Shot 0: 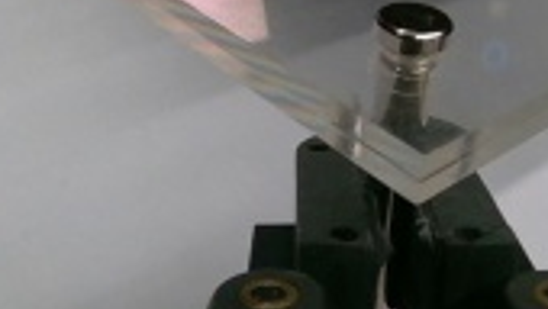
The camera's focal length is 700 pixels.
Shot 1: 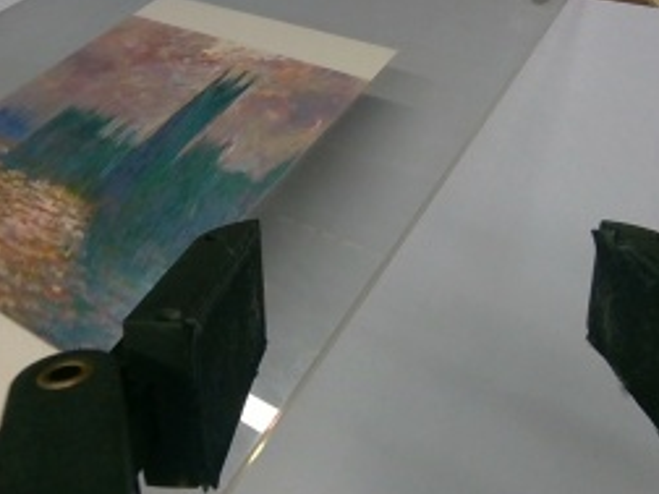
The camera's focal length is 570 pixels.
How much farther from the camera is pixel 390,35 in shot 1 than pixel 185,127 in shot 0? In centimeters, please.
8.2
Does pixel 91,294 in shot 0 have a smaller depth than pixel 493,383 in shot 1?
yes
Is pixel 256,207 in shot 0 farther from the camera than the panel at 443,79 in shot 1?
no
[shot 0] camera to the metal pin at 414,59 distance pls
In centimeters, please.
8.4
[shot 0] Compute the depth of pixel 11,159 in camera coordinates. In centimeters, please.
16.9
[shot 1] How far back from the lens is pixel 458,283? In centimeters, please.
19.8
